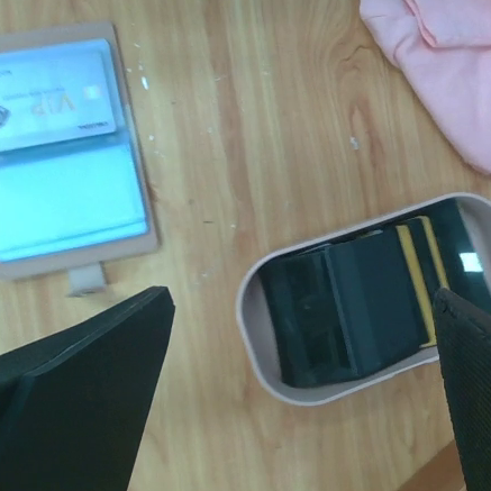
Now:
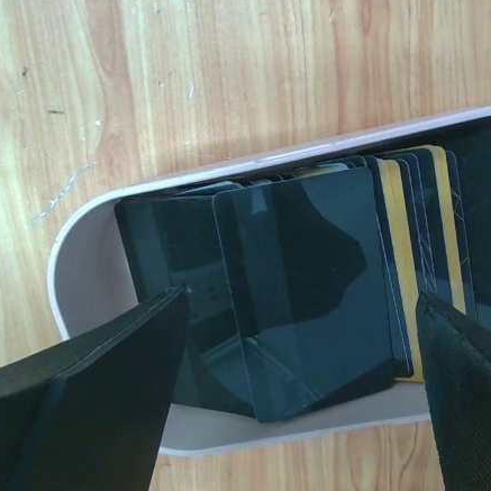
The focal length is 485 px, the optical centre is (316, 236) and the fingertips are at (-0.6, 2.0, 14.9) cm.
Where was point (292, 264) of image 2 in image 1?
[365, 285]
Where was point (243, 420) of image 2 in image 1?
[341, 384]
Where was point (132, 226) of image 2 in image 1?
[269, 277]
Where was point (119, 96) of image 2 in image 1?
[246, 210]
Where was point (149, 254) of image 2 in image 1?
[281, 291]
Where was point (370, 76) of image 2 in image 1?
[379, 188]
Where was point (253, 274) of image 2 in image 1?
[346, 293]
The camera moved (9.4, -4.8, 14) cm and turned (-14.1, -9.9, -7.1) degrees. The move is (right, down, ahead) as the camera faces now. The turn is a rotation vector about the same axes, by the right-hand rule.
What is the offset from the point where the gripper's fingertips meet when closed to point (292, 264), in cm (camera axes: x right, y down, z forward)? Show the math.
Same point in image 1: (365, 285)
Lens distortion: small
Without the rotation = (365, 285) rotated by (14.1, 9.9, 7.1) degrees = (453, 176)
Parallax in x = 453 - 292 = 161 px
Pixels from centre = 453 - 316 = 137 px
Depth = (focal length · move right - pixels from centre · move ahead) / parallax = (485 · 9.4 - 137 · 14) / 161 = (4559 - 1918) / 161 = 2641 / 161 = 16.4 cm
Right of the camera = (x - centre x) · depth / focal length = (292 - 316) · 16.4 / 485 = -0.8 cm
Down from the camera = (y - centre y) · depth / focal length = (264 - 236) · 16.4 / 485 = 0.9 cm
Offset = (right, down, depth) - fingertips = (-0.8, 0.9, 16.4) - (-0.6, 2.0, 14.9) = (-0.2, -1.1, 1.5) cm
Between the fingers? no
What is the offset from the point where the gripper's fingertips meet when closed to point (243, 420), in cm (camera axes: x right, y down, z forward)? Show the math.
Same point in image 1: (341, 384)
Lens distortion: small
Without the rotation = (341, 384) rotated by (14.1, 9.9, 7.1) degrees = (413, 269)
Parallax in x = 413 - 243 = 170 px
Pixels from centre = 413 - 316 = 97 px
Depth = (focal length · move right - pixels from centre · move ahead) / parallax = (485 · 9.4 - 97 · 14) / 170 = (4559 - 1358) / 170 = 3201 / 170 = 18.8 cm
Right of the camera = (x - centre x) · depth / focal length = (243 - 316) · 18.8 / 485 = -2.8 cm
Down from the camera = (y - centre y) · depth / focal length = (420 - 236) · 18.8 / 485 = 7.1 cm
Offset = (right, down, depth) - fingertips = (-2.8, 7.1, 18.8) - (-0.6, 2.0, 14.9) = (-2.2, 5.1, 3.9) cm
Between the fingers? no
